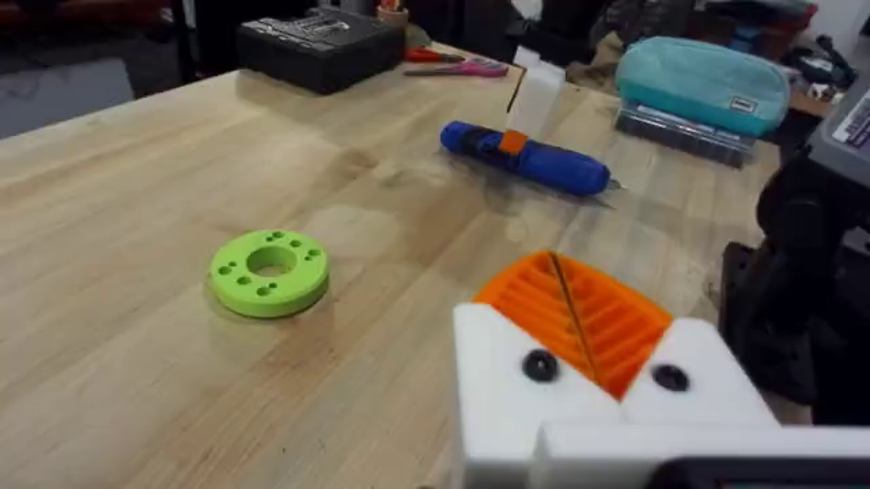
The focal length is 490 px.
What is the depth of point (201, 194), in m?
0.478
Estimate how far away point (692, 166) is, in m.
0.697
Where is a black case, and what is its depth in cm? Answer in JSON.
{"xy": [321, 52], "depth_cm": 67.4}
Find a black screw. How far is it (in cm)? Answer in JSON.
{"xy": [538, 361], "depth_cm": 11.0}
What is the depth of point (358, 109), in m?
0.687
